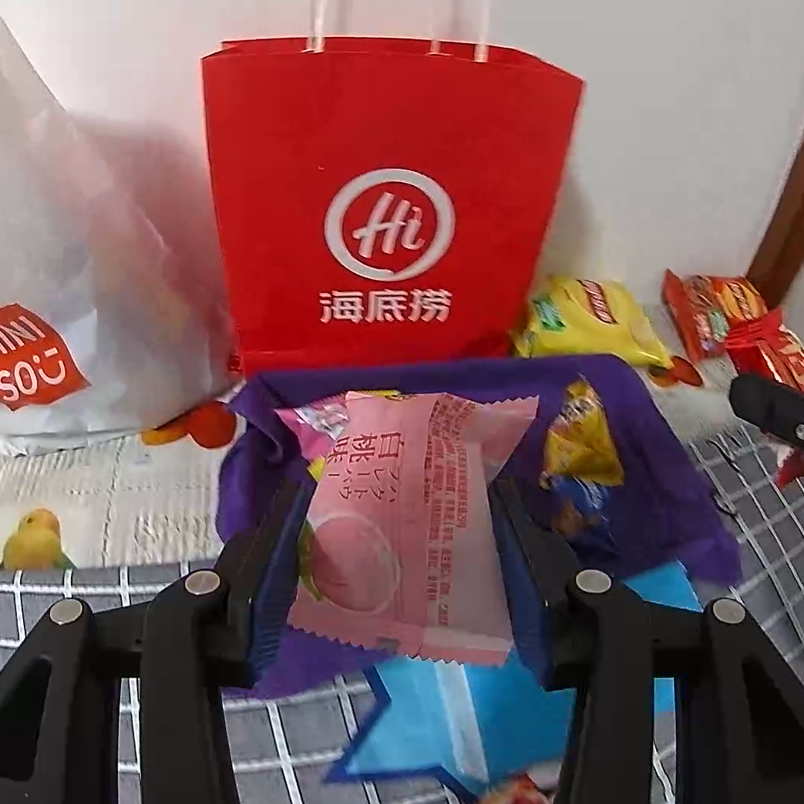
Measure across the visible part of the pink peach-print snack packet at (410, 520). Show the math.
Real size ≈ 4.1 cm
Edge pixels: (309, 509), (491, 529)
Apparent size = √((491 − 309)² + (529 − 509)²) = 183 px
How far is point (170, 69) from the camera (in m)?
0.270
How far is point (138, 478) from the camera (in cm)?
31.4
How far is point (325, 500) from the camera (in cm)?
10.4
